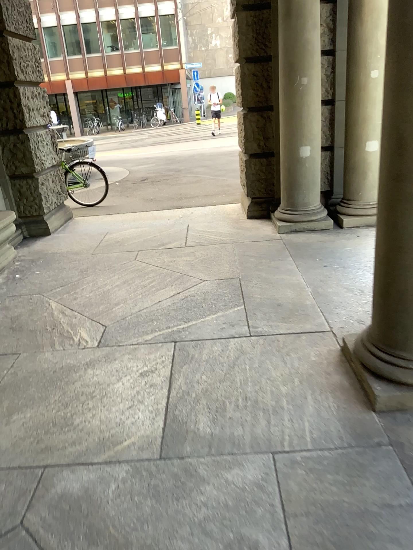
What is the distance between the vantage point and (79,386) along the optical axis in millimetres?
2523

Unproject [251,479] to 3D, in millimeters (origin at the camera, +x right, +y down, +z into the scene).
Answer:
(184, 841, 1829)

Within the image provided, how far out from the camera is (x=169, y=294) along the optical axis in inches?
142

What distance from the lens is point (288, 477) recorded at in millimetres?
1827

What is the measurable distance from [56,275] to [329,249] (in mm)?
2551

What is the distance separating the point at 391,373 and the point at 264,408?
2.03ft

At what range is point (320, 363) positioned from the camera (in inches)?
100

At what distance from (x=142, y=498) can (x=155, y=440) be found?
0.32m

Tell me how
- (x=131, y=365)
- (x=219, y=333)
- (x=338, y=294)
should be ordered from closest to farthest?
(x=131, y=365) → (x=219, y=333) → (x=338, y=294)

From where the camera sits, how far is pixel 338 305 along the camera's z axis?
317cm

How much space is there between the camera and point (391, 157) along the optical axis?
193 cm

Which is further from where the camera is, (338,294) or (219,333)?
(338,294)

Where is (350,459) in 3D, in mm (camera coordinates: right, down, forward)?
(597, 786, 1884)

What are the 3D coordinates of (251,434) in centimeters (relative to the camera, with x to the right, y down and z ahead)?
(21, 75, 207)

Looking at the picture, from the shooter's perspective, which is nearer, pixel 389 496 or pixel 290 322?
pixel 389 496

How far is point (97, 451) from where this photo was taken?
6.74 feet

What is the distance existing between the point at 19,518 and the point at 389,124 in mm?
2141

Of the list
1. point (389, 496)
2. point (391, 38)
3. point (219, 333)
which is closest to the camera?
point (389, 496)

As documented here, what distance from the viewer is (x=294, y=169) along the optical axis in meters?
4.86

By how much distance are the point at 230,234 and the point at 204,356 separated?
2.38 meters

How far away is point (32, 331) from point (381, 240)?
2377 mm

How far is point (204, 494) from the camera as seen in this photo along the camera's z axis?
5.82ft

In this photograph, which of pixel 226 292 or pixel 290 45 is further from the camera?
pixel 290 45
